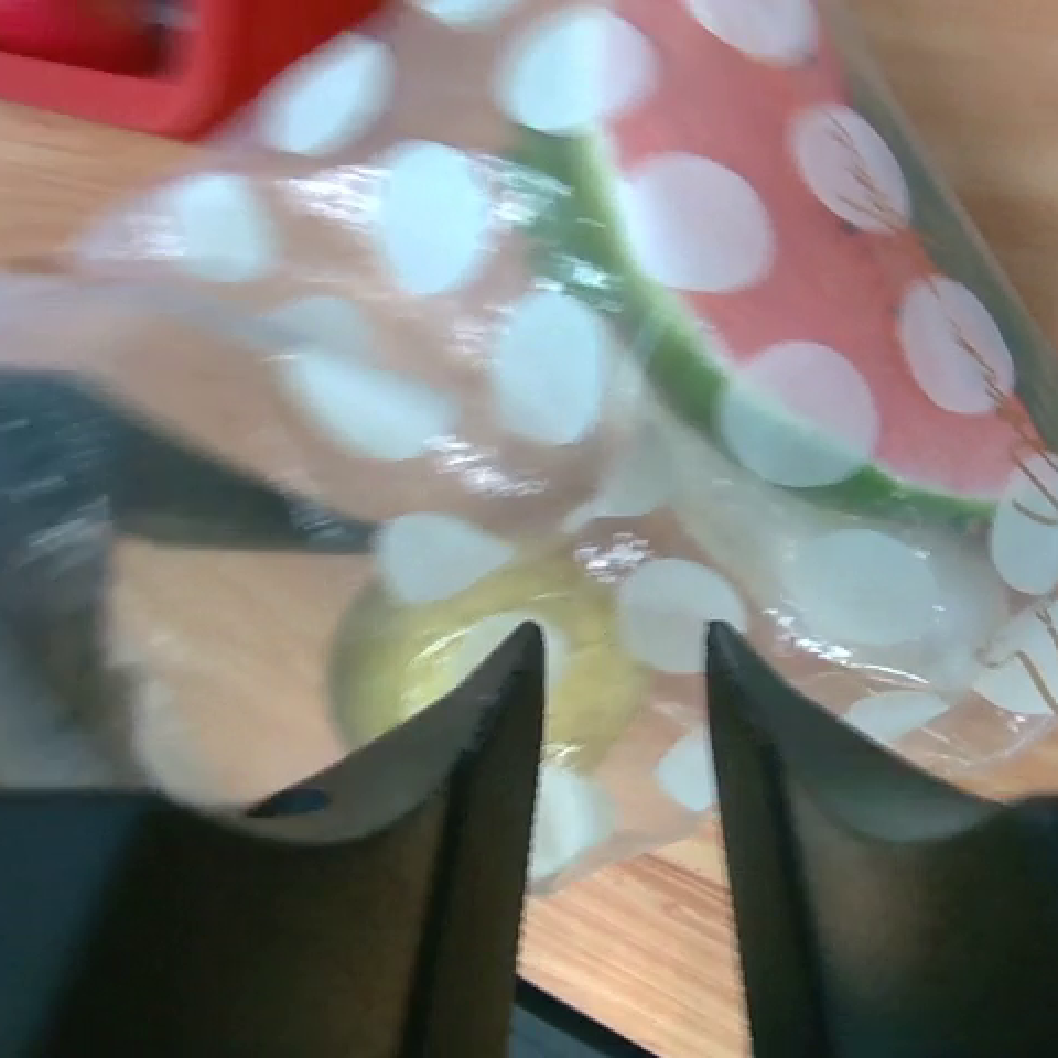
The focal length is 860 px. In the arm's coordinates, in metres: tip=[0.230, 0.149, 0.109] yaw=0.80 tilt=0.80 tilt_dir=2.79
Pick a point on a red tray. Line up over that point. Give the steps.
Red tray: pixel (232, 45)
Where the gripper would land: (681, 605)
Error right in the image ≈ -0.132 m
Error up in the image ≈ 0.135 m
Image right, in the arm's axes = (cos(yaw), sin(yaw)) = (cos(0.80), sin(0.80)) = (0.697, 0.717)
Image up, in the arm's axes = (-sin(yaw), cos(yaw)) = (-0.717, 0.697)
Move = error right * image right + error up * image up = -0.132 * (0.697, 0.717) + 0.135 * (-0.717, 0.697) = (-0.189, -0.001) m
Goal = tip + move = (0.230, 0.149) + (-0.189, -0.001) = (0.041, 0.148) m
Distance to move = sqrt((-0.189)^2 + (-0.001)^2) = 0.189 m
Lined up before moving (within 0.02 m)? 0.189 >= 0.02, so no
